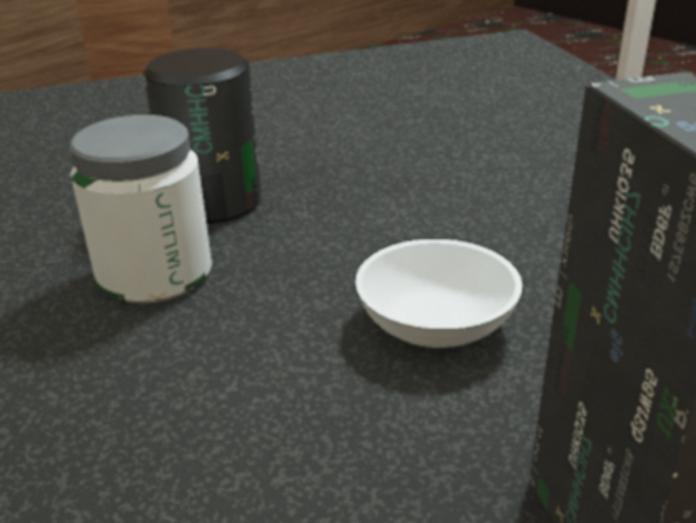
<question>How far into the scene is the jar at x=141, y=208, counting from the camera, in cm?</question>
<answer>That's 46.6 centimeters.</answer>
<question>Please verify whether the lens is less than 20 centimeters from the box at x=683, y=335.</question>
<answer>no</answer>
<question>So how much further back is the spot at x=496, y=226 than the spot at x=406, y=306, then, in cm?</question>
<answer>Looks like 9.2 centimeters.</answer>
